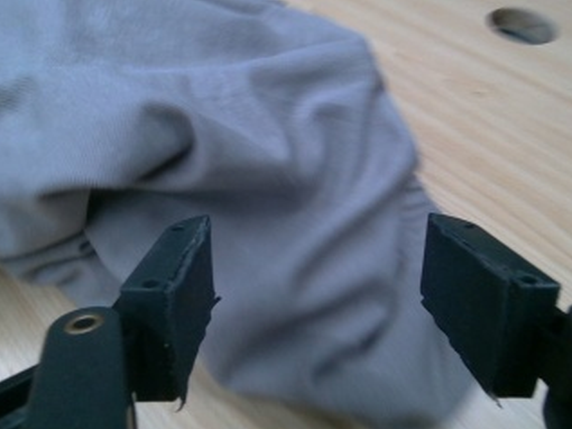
The spot at x=163, y=318 and the spot at x=239, y=392: which of them is farther from the lens?
The spot at x=239, y=392

Give me the range from the camera to the spot at x=437, y=301. I need it in centimeters.
9.2cm

Ranking the spot at x=484, y=73 and the spot at x=540, y=188 by distance from the camera, which comes out farther?
The spot at x=484, y=73

Between the spot at x=163, y=318 and the spot at x=437, y=301, what's the distance in centimeters?
6.2cm

Please give distance of the spot at x=484, y=73 from the spot at x=29, y=352. I need it in centimeters.
30.4cm

